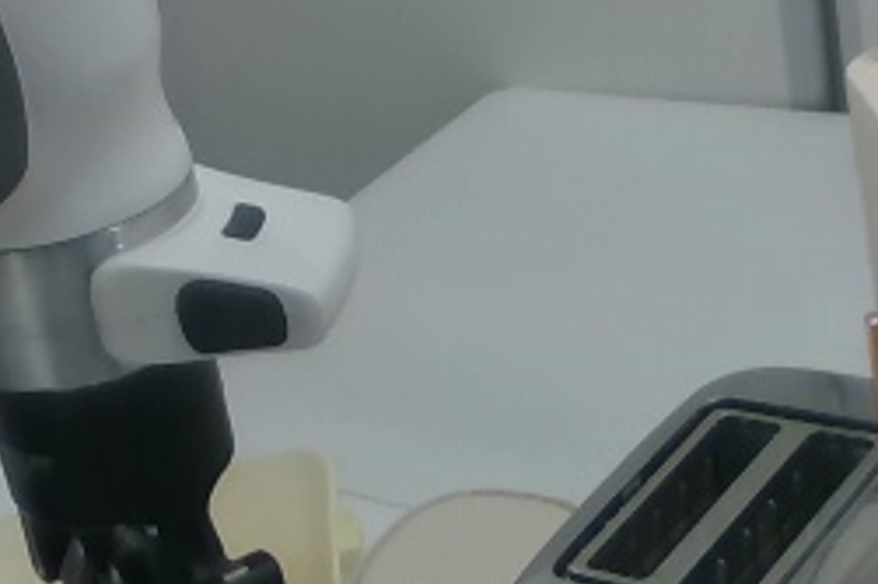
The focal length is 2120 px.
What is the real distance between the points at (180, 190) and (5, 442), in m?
0.100
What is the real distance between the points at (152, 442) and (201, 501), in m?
0.030
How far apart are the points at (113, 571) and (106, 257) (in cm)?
12.0
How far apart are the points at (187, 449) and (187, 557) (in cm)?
3.7
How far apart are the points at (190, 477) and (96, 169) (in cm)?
10.9
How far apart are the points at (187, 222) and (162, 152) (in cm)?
2.2
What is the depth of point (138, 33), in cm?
59.6
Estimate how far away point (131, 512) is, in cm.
65.8
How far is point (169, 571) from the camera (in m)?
0.669
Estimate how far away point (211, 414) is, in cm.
66.6
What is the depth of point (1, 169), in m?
0.568
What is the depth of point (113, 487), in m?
0.651
